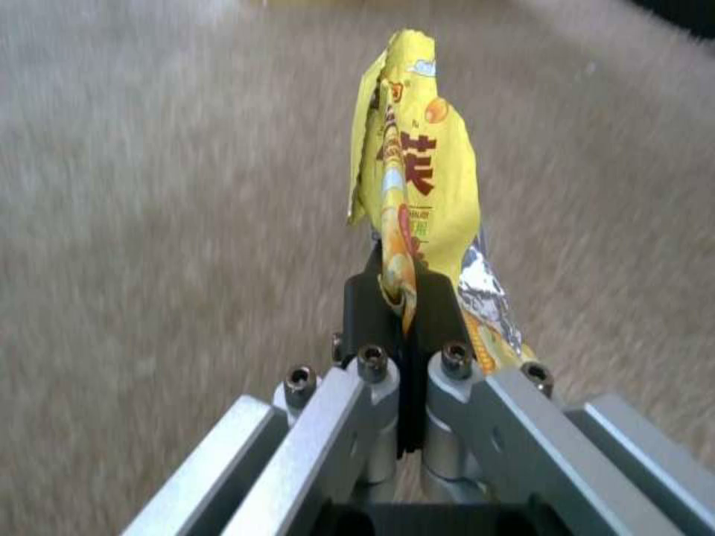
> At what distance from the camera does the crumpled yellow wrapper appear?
5.8 inches
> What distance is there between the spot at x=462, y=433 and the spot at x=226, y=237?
6.2 inches
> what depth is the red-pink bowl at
Not in view
